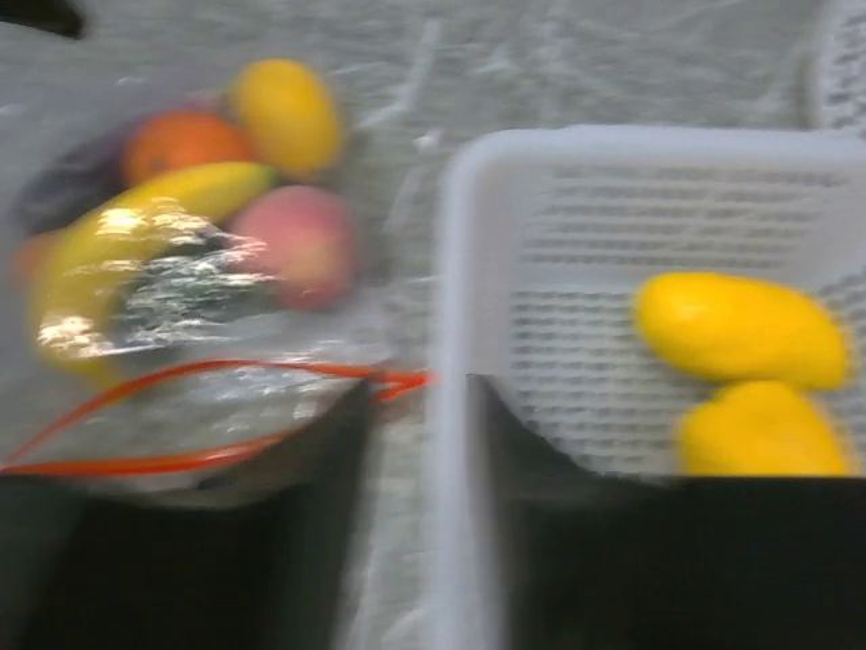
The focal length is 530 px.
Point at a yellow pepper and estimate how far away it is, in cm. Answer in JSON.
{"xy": [759, 427], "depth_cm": 26.5}
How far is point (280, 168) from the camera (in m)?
0.338
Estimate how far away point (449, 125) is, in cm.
40.1
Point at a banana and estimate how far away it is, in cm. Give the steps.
Position in the image: (110, 244)
Edges: (47, 362), (198, 167)
Apparent size = √((198 − 47)² + (362 − 167)²) = 247 px
True size ≈ 13.6 cm
Depth = focal length × true size / apparent size = 530 × 13.6 / 247 = 29.2 cm
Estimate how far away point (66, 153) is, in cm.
39.1
